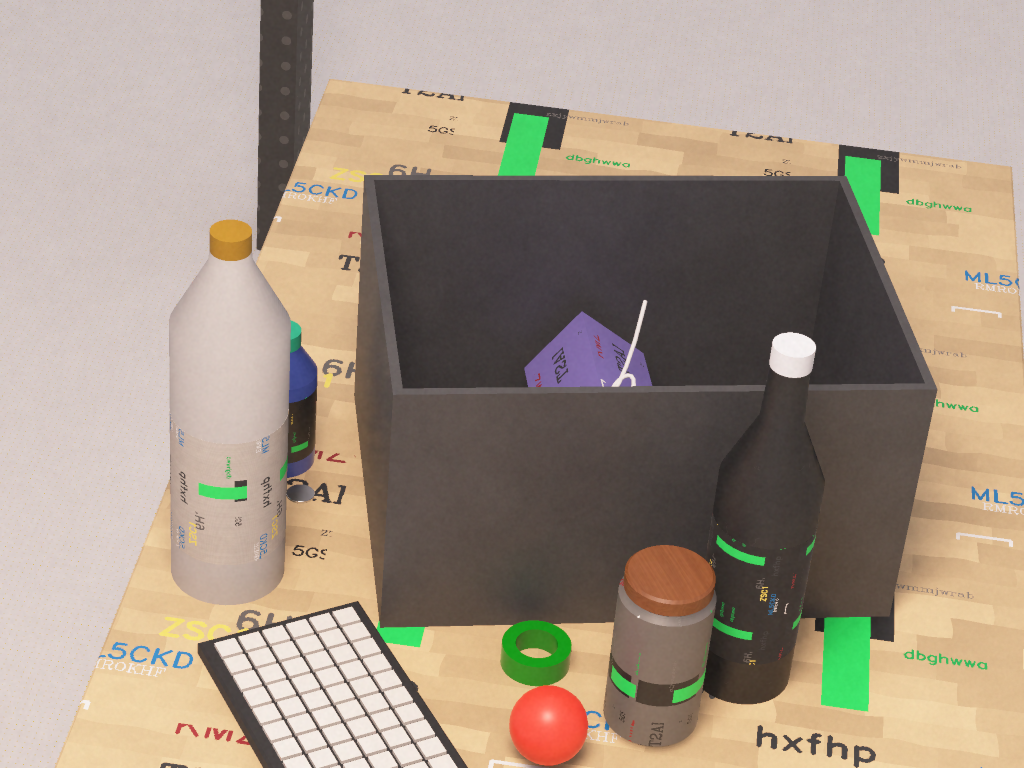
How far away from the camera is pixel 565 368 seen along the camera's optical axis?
2070mm

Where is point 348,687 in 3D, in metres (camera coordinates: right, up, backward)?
(-0.119, -0.221, -1.833)

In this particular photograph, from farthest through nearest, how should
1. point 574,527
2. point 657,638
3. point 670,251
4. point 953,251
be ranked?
point 953,251, point 670,251, point 574,527, point 657,638

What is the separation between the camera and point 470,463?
6.004 ft

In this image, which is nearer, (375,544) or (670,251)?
(375,544)

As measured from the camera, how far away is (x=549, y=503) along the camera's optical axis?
186.1 cm

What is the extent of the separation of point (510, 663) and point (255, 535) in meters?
0.21

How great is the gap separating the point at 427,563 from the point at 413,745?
15.4 cm

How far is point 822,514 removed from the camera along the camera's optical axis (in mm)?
1898

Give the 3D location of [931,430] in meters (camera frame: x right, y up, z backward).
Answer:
(0.363, -0.040, -2.174)

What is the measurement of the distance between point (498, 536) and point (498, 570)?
0.03m

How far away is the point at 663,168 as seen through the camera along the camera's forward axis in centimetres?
250.1

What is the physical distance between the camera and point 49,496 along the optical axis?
3431 millimetres

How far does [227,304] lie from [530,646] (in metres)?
0.36

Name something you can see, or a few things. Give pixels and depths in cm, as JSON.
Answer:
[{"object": "ball", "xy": [548, 725], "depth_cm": 177.1}, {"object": "bottle", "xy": [229, 426], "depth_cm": 182.2}]

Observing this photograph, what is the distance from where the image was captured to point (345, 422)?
2.12 metres

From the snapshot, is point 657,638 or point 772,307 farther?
point 772,307

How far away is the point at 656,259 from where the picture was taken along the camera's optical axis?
2.10 metres
